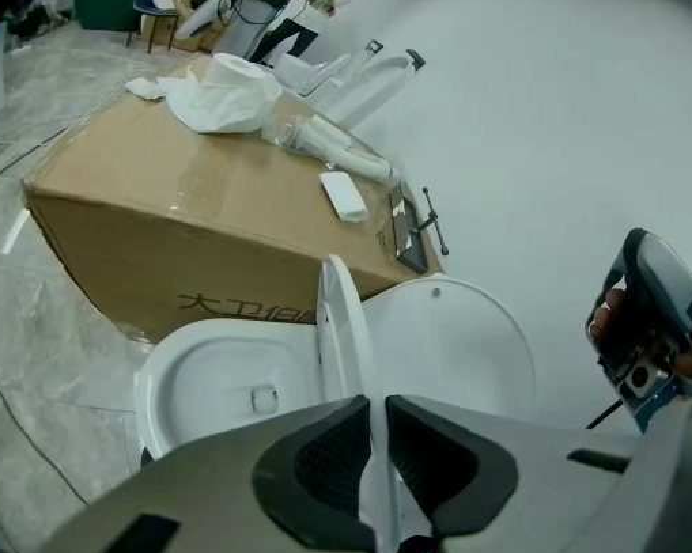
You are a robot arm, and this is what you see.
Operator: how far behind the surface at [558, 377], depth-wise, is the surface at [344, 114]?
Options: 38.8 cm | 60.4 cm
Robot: 38.8 cm
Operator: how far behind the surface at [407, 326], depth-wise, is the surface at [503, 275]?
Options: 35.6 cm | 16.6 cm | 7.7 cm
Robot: 7.7 cm
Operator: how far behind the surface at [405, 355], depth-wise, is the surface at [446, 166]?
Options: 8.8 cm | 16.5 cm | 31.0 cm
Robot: 31.0 cm
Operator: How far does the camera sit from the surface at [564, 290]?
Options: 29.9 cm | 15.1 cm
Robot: 29.9 cm
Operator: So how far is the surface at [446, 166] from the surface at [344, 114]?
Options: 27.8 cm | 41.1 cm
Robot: 41.1 cm
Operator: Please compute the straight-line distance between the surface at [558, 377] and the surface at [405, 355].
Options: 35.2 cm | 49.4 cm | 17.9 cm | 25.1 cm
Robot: 35.2 cm
